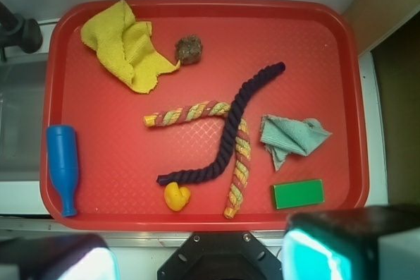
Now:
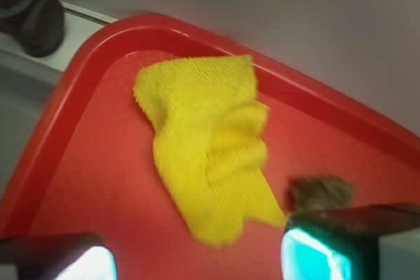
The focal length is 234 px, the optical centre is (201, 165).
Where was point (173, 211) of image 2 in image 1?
[122, 87]
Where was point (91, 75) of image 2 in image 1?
[61, 45]
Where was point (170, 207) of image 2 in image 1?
[120, 86]
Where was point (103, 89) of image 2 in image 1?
[70, 50]
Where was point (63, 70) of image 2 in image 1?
[48, 51]
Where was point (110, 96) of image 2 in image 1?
[74, 51]
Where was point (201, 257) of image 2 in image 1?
[143, 102]
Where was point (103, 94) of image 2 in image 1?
[71, 51]
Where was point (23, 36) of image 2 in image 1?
[24, 41]
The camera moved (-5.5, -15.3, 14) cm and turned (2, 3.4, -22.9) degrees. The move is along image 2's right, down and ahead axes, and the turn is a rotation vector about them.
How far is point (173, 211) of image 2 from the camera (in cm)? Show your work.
Same point in image 1: (122, 87)
Lens distortion: small
Without the rotation = (122, 87) rotated by (-2, -3.4, 22.9) degrees = (143, 67)
Parallax in y = 67 - 211 = -144 px
Pixels from centre = 67 - 165 = -98 px
Depth = (focal length × move down - pixels from centre × move ahead) / parallax = (234 × (-15.3) - (-98) × 14) / (-144) = (-3580.2 - (-1372)) / (-144) = -2208.2 / (-144) = 15.3 cm
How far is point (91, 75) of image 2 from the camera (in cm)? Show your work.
Same point in image 1: (61, 45)
Lens distortion: too large to triangulate
Depth ≈ 14.8 cm
